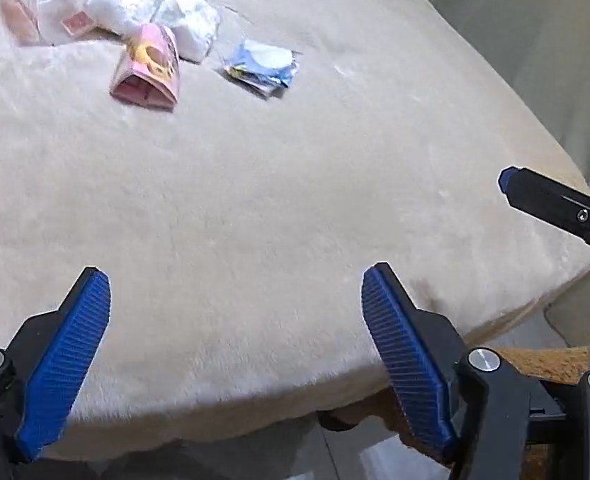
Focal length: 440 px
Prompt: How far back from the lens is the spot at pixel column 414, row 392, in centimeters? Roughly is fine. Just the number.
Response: 8

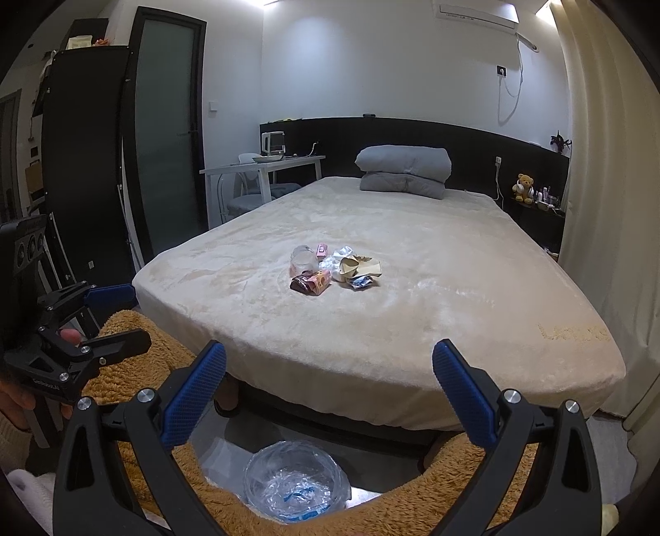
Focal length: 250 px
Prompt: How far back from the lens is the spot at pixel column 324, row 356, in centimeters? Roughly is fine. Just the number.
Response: 45

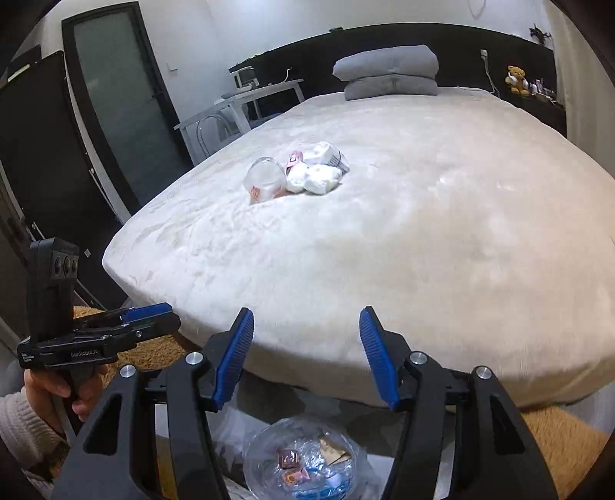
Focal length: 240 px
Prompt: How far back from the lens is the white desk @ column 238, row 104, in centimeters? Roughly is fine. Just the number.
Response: 111

